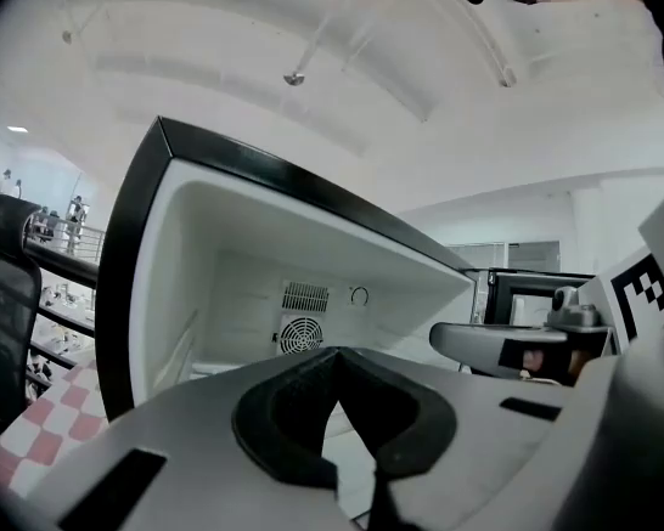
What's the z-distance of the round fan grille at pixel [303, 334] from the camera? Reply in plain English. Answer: About 1.0 ft.
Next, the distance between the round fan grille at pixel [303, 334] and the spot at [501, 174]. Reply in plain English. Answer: They're about 6.6 ft apart.
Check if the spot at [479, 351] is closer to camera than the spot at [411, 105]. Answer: Yes
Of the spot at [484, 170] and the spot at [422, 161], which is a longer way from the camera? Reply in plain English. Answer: It's the spot at [422, 161].
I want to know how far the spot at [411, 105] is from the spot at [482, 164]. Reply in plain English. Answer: I get 3.5 ft.
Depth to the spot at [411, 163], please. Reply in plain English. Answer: Approximately 6.4 ft.
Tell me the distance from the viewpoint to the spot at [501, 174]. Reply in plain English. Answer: Estimated at 3.8 ft.
